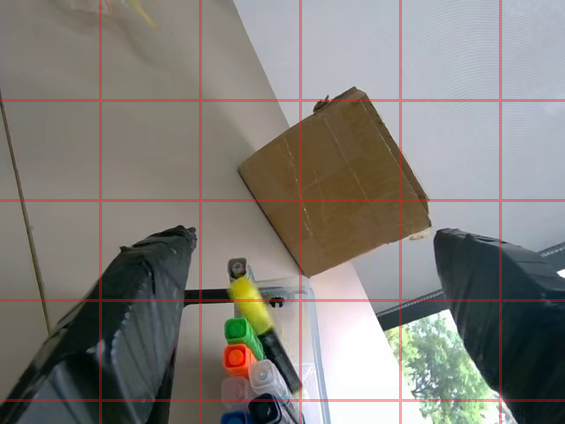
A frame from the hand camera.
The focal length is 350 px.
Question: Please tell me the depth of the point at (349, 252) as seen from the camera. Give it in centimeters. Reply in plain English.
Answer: The estimated depth of the point at (349, 252) from the camera is 35.1 cm.

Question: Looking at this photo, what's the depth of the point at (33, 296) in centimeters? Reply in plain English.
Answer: In camera coordinates, the point at (33, 296) has a depth of 15.4 cm.

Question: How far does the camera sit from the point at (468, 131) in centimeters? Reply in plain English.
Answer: Measured from the camera, the point at (468, 131) is 74.5 cm away.

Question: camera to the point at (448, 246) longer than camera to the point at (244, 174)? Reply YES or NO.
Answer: NO

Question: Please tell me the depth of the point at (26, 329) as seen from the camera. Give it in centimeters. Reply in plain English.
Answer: Along the camera's viewing axis, the point at (26, 329) is 14.6 cm out.

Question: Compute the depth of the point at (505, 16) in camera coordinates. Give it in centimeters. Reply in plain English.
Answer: The point at (505, 16) has a depth from the camera of 64.7 cm.

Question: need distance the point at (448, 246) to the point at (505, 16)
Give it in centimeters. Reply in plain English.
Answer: The point at (505, 16) lies at a distance from the point at (448, 246) of about 77.2 cm.

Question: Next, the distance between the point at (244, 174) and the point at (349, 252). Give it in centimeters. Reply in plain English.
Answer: A string stretched from the point at (244, 174) to the point at (349, 252) would measure 13.3 cm.

